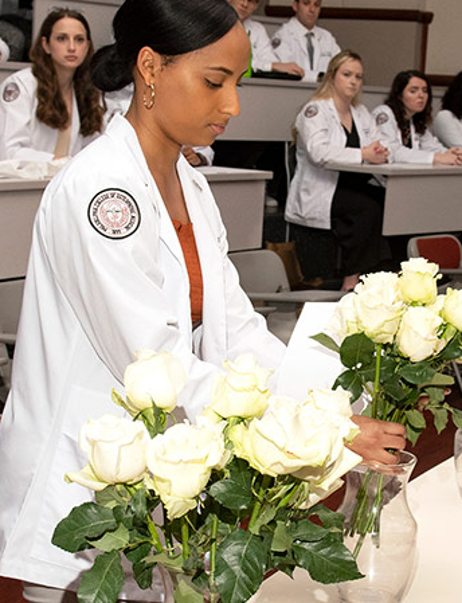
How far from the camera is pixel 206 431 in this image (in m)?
0.84

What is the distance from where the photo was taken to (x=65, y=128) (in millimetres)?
5072

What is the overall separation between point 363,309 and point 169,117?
1.49 feet

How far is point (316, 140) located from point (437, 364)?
509 cm

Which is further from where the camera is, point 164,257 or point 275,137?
point 275,137

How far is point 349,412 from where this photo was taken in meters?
0.92

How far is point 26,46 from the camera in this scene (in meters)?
6.96

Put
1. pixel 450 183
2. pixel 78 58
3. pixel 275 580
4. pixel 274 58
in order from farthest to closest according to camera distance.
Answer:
1. pixel 274 58
2. pixel 450 183
3. pixel 78 58
4. pixel 275 580

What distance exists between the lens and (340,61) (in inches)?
252

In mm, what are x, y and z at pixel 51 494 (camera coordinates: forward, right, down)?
(1432, -222, 239)

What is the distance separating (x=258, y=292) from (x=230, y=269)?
8.02 ft

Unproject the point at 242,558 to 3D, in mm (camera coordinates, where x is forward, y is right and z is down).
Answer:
(855, 8, 190)

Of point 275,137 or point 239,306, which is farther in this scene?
point 275,137

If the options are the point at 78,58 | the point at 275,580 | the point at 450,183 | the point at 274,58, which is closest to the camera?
the point at 275,580

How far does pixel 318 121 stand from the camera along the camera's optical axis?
630 centimetres

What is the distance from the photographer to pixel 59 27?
478 centimetres

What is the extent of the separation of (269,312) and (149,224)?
2.53m

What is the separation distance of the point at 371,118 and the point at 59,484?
18.3 feet

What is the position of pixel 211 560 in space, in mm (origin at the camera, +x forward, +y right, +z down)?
(883, -15, 198)

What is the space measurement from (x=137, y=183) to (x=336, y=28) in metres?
8.42

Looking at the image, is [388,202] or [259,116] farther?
[259,116]

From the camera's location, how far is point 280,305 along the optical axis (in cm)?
419

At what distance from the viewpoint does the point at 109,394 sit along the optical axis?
4.70ft
